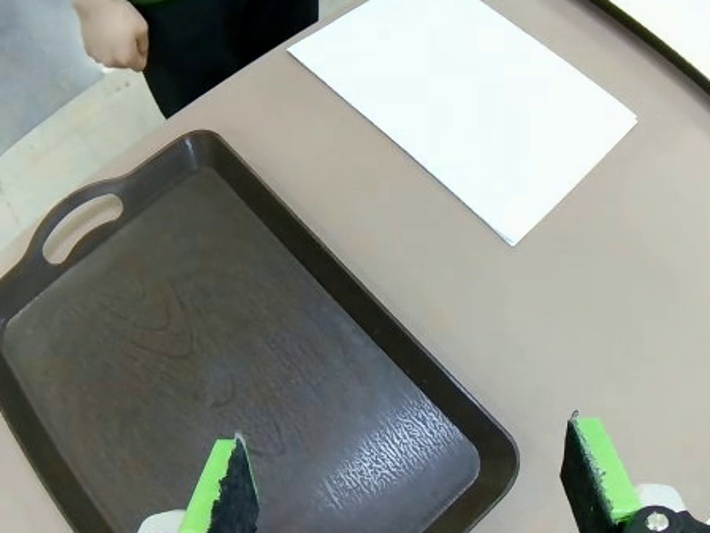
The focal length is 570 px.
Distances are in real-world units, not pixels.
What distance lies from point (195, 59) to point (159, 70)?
63 mm

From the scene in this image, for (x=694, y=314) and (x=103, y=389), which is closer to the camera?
(x=103, y=389)

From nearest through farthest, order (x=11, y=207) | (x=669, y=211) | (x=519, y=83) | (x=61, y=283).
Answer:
1. (x=61, y=283)
2. (x=669, y=211)
3. (x=519, y=83)
4. (x=11, y=207)

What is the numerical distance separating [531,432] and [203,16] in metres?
0.643

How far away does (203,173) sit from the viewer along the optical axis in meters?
0.491

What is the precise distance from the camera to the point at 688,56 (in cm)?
56.5

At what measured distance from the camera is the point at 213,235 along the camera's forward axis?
468 mm

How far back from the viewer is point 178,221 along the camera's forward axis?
472 mm

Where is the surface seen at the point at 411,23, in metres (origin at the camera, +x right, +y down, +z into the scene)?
(0.059, -0.259, 0.573)

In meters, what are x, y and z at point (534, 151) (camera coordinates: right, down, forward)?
(0.167, -0.107, 0.511)

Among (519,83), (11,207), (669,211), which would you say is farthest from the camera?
(11,207)

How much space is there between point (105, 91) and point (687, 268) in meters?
1.632

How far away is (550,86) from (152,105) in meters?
1.314

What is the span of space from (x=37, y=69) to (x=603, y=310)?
187.3cm

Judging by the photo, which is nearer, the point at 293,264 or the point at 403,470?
the point at 403,470

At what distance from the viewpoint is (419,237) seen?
475 millimetres

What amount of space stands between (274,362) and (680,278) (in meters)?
0.363

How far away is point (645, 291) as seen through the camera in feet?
1.503

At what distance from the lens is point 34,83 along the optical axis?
1613 millimetres

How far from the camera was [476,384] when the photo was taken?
0.428 metres

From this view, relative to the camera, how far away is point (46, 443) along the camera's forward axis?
39.4 cm

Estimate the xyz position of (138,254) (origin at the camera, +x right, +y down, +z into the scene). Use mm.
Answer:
(-182, -10, 460)
